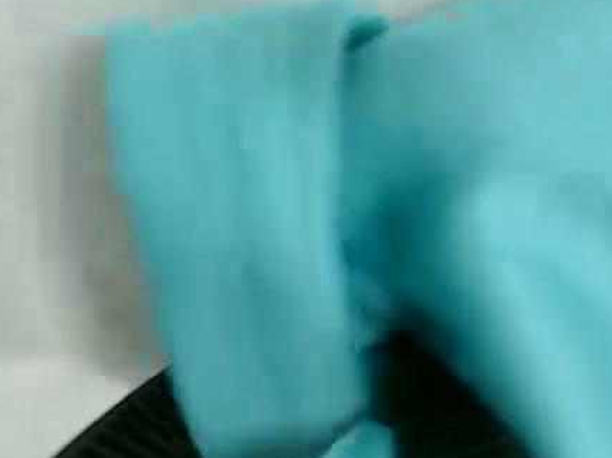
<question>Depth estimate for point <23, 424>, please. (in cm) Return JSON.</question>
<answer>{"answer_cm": 11.9}</answer>
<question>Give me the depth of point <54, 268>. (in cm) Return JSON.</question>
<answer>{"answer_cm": 10.3}</answer>
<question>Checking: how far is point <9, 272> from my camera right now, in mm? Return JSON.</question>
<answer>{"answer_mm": 102}</answer>
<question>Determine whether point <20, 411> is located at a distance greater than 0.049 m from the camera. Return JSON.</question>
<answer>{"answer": true}</answer>
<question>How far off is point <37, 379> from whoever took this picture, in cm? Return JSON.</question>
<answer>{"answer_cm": 11.4}</answer>
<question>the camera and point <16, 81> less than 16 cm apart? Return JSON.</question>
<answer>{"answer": true}</answer>
